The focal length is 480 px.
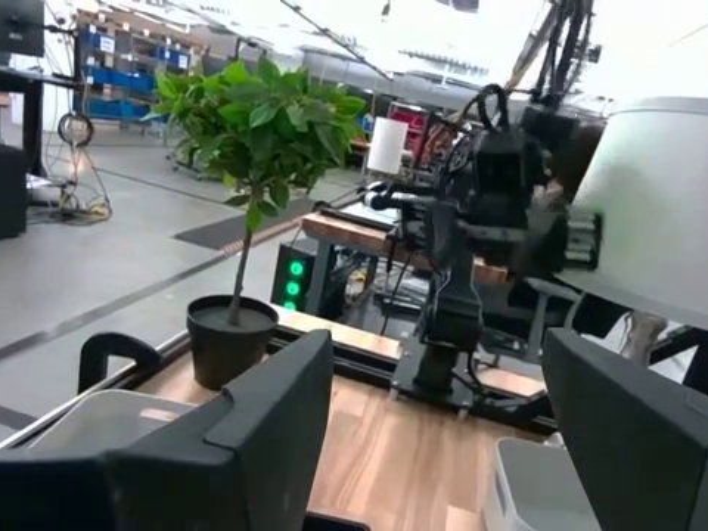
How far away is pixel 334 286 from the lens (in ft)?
7.937

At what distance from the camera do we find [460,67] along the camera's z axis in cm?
499.1

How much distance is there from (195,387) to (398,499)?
314mm

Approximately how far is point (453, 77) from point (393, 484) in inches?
202.19

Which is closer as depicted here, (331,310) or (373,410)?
(373,410)

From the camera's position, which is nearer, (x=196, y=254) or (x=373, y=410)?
(x=373, y=410)

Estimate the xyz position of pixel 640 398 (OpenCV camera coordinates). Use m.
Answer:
(0.042, 0.020, 0.066)

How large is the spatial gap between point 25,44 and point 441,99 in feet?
11.950

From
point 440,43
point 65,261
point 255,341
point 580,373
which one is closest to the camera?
point 580,373

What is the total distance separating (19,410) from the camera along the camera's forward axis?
74.64 inches

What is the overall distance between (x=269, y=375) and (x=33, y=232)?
426.4cm

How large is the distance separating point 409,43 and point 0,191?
3838 millimetres

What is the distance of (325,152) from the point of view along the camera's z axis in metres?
0.566

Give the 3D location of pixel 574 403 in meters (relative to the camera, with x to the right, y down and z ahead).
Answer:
(0.041, 0.026, 0.085)

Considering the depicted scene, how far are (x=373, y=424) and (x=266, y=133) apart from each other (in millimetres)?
403

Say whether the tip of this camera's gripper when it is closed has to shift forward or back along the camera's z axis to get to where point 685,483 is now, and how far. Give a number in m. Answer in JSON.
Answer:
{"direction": "back", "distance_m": 0.051}

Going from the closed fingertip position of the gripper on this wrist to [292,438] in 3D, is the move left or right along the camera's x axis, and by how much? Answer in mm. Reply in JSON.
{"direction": "left", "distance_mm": 30}

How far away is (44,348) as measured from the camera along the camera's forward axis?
232.2 cm

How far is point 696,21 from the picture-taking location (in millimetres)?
3997

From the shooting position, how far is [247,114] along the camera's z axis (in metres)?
0.548

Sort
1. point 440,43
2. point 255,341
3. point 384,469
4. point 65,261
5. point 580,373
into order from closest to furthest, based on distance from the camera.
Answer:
point 580,373 < point 384,469 < point 255,341 < point 65,261 < point 440,43

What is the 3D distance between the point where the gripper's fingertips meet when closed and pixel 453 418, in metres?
0.646

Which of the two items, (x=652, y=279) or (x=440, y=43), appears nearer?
(x=652, y=279)

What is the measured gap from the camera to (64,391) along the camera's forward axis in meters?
2.044

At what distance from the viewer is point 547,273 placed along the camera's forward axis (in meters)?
0.446

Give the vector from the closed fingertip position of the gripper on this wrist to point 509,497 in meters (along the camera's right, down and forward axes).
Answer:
(0.127, 0.202, 0.331)

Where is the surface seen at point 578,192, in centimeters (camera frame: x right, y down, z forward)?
(26.6, -8.6, 54.1)
